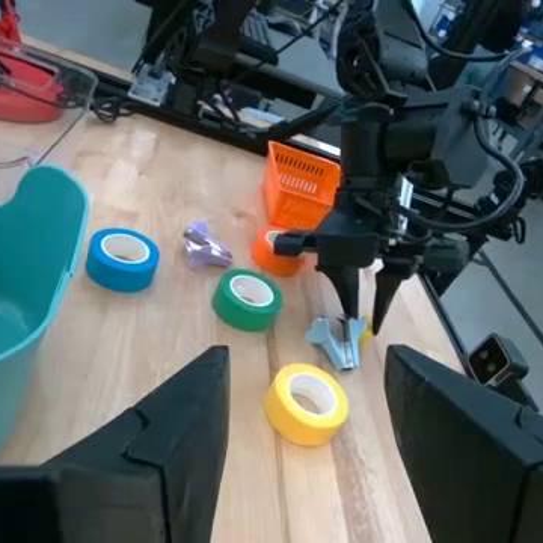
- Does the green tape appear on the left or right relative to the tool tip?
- I'm going with left.
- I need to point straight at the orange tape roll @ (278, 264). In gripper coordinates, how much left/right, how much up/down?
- You'd move 0.8 cm right and 11.4 cm down.
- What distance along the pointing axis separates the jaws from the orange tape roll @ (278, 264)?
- 40.8 cm along the approach axis.
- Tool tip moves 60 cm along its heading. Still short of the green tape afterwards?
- no
